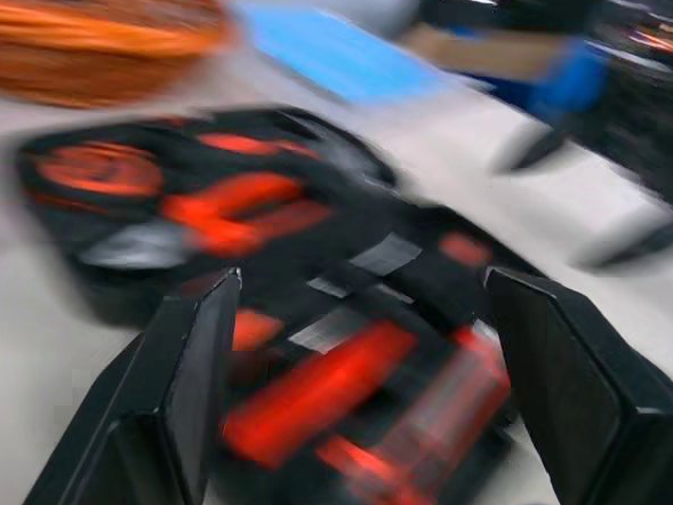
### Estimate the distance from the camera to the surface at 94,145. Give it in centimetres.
25.3 cm

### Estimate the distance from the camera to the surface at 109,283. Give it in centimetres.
18.9 cm

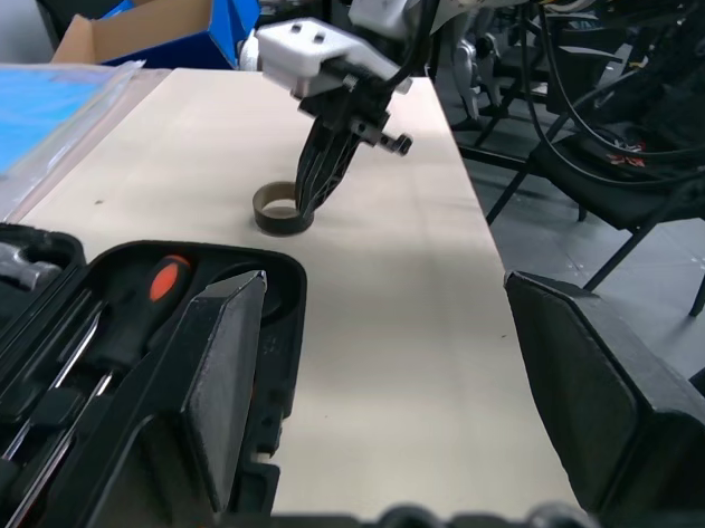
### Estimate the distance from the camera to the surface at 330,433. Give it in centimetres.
21.4 cm

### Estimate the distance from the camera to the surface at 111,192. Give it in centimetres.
37.5 cm

